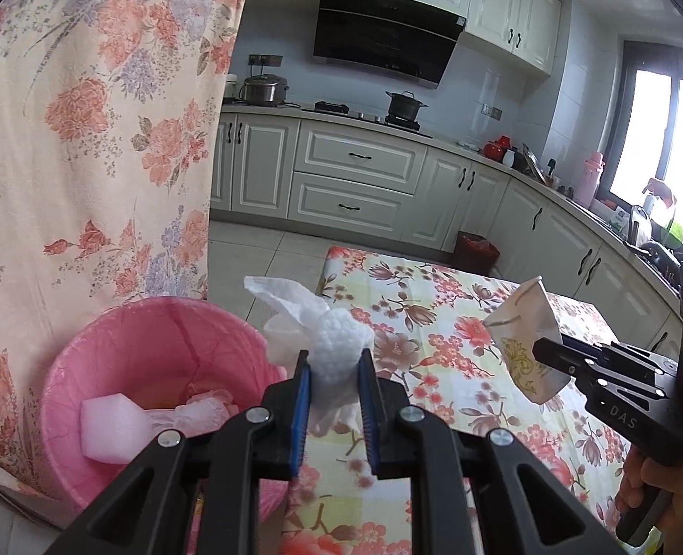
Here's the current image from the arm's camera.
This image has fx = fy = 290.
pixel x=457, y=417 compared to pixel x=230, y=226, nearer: pixel x=457, y=417
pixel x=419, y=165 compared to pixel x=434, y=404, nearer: pixel x=434, y=404
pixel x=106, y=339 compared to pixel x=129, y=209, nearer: pixel x=106, y=339
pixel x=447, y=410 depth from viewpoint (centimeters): 31.2
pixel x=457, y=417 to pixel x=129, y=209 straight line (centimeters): 50.8
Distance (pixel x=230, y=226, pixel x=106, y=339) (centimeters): 171.3
